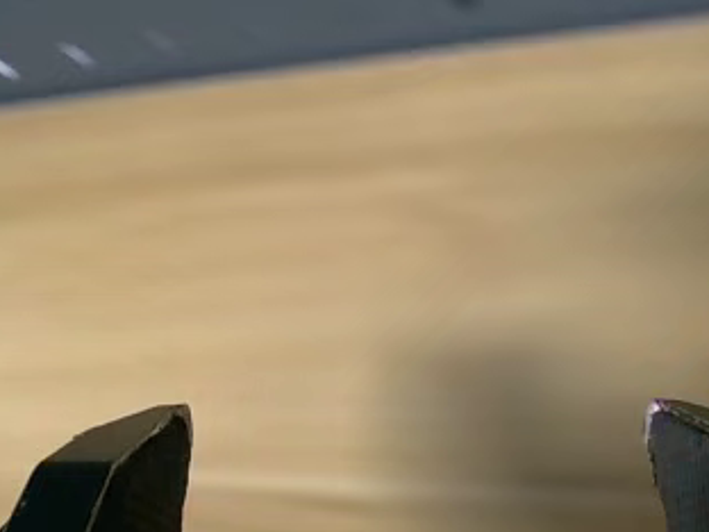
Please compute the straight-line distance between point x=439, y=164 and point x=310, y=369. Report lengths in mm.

56 mm

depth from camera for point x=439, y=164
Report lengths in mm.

205 mm

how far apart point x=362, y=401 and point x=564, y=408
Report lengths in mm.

40 mm

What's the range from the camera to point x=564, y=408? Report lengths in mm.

162 mm

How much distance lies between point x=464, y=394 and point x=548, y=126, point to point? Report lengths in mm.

66 mm

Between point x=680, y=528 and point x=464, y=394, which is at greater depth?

Point x=464, y=394

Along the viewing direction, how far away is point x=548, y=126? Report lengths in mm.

201 mm

